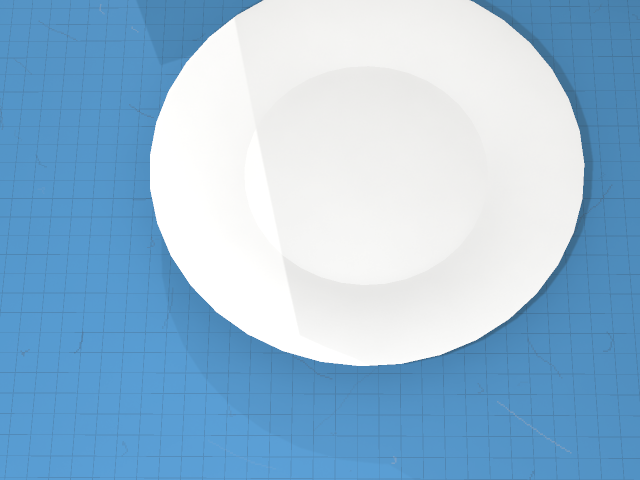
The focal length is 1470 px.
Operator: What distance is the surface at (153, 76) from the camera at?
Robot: Roughly 73.7 centimeters from the viewpoint.
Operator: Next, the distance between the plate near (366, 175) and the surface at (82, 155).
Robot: About 13.9 centimeters, straight-line.
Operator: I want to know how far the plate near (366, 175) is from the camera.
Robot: It's about 70.8 centimeters away.
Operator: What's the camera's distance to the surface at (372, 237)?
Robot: Approximately 69.5 centimeters.
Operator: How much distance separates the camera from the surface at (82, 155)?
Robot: The depth is 72.0 centimeters.
